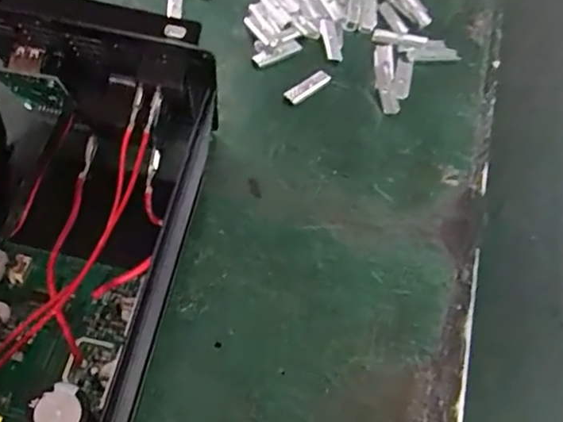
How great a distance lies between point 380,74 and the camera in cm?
31.6

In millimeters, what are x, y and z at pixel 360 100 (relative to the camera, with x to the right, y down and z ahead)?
(41, -59, 309)

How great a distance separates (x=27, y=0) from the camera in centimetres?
18.9

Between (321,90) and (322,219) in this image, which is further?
(321,90)

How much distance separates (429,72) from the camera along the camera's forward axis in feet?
1.090

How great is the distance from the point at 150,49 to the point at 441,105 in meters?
0.178

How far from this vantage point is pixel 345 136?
29.4cm

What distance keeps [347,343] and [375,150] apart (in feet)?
0.355

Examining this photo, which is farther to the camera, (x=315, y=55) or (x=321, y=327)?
(x=315, y=55)

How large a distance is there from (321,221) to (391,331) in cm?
5.7

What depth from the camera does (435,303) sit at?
0.804 feet

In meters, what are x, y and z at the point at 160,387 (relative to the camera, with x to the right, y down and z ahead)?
(-0.045, 0.066, 0.203)

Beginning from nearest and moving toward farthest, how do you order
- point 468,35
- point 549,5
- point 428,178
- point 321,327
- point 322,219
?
1. point 321,327
2. point 322,219
3. point 428,178
4. point 468,35
5. point 549,5

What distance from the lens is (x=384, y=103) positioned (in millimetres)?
309

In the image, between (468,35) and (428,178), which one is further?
(468,35)

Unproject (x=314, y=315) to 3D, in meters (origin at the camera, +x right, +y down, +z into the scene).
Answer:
(0.013, 0.043, 0.233)

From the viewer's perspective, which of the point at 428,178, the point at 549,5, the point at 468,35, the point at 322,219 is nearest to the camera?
the point at 322,219

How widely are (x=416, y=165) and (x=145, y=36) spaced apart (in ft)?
0.505

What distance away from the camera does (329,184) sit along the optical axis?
274mm

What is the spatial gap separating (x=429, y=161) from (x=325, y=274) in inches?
3.52

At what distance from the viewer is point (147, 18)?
19.0 centimetres

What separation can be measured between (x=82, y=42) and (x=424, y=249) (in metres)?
0.168

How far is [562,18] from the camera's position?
98.3 centimetres
